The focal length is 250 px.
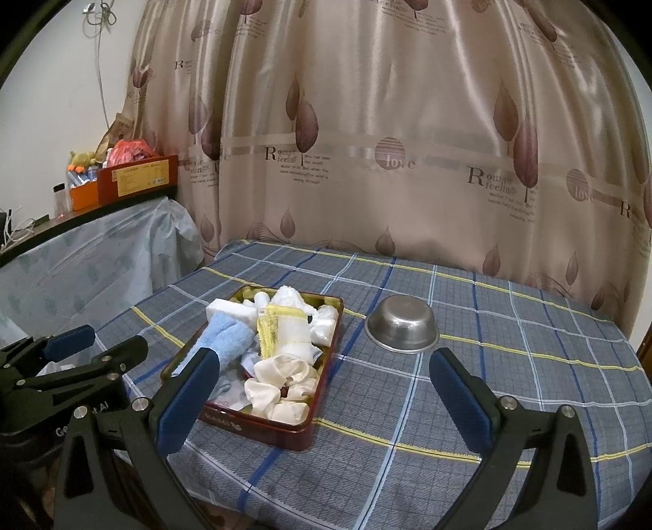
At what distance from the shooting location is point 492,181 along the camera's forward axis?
445mm

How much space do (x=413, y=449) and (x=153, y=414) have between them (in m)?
0.246

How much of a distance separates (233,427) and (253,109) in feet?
2.406

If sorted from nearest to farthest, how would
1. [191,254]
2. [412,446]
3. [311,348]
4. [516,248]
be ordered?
[412,446], [311,348], [516,248], [191,254]

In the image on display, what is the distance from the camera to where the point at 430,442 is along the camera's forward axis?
20.7 cm

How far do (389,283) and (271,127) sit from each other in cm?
53.2

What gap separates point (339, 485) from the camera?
171 mm

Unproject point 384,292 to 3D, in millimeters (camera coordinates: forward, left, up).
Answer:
(498, -121, -32)

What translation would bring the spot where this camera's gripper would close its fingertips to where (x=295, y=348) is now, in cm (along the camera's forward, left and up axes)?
(15.3, 3.5, -4.7)

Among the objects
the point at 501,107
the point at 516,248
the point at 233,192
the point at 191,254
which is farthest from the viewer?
the point at 191,254

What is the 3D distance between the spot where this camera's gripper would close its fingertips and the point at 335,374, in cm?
20.2

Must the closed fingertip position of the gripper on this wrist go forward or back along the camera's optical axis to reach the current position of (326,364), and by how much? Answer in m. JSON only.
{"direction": "forward", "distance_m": 0.134}

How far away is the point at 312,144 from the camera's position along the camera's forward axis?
1.793 ft

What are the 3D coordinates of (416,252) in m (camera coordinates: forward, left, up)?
(0.586, -0.224, 0.059)

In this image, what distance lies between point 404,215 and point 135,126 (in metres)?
1.273

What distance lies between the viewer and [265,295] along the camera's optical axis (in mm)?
404

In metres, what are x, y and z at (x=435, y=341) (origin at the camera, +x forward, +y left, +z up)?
(0.364, -0.177, -0.103)

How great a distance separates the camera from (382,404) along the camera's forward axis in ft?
0.855

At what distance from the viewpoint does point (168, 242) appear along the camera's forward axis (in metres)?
0.831

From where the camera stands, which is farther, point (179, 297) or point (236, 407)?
point (179, 297)

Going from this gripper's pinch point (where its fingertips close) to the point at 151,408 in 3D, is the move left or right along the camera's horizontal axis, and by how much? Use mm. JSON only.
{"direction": "left", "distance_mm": 58}

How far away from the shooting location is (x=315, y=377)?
0.258 metres

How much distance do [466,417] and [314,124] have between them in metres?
0.614

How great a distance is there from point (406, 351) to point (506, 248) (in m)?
0.391

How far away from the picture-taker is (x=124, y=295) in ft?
2.263

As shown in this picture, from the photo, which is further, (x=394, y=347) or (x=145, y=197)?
(x=145, y=197)

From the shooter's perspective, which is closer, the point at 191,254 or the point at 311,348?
the point at 311,348
